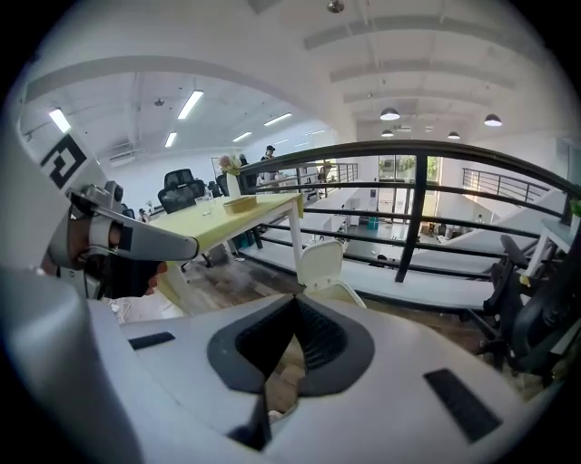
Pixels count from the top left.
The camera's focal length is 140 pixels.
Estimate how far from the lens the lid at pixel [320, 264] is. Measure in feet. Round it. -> About 2 feet
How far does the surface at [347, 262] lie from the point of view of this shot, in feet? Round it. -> About 4 feet
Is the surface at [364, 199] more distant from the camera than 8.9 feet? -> Yes
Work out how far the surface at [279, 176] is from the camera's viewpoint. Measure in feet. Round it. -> About 10 feet
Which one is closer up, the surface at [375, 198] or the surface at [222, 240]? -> The surface at [222, 240]
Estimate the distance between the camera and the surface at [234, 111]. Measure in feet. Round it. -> About 12 feet
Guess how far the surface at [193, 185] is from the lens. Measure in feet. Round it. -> About 4 feet
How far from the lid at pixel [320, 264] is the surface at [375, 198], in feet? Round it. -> About 22 feet
